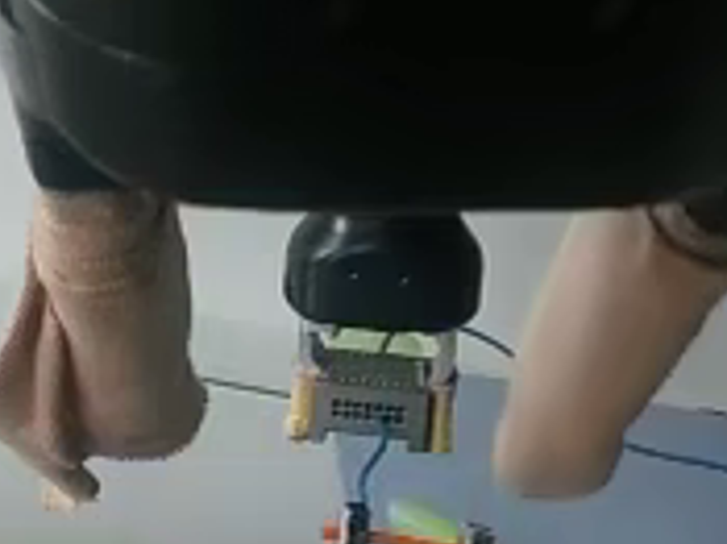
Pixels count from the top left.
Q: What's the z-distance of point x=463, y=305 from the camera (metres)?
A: 0.462
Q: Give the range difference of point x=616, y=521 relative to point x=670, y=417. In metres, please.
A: -0.252
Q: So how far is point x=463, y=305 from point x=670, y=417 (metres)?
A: 0.813
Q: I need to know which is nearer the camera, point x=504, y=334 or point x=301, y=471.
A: point x=301, y=471
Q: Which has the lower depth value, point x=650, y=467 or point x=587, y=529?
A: point x=587, y=529
